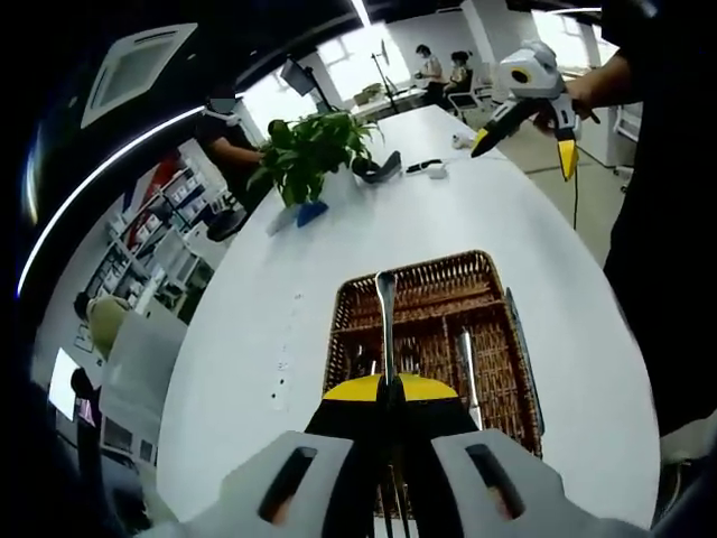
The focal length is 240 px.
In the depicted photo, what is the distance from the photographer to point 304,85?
1.424 meters

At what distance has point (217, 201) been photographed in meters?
3.746

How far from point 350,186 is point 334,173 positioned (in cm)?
8.0

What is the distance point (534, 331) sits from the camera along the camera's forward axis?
272 millimetres

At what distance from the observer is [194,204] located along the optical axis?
3763 millimetres

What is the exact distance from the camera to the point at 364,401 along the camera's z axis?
8.2cm

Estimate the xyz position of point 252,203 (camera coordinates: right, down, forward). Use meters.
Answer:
(-0.792, -0.450, 1.275)

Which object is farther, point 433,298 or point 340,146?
point 340,146

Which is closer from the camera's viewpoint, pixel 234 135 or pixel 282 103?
pixel 234 135

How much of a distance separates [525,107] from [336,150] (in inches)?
18.51

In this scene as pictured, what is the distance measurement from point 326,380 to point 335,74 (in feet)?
17.581

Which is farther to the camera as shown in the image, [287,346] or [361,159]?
[361,159]

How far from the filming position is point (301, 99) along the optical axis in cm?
377.8

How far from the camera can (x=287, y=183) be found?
23.35 inches

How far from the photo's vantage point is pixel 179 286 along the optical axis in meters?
1.799

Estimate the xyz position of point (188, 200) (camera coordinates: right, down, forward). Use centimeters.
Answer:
(-409.3, -161.8, 364.0)

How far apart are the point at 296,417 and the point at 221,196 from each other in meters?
4.931

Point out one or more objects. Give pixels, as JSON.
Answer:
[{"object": "utensil", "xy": [385, 325]}]
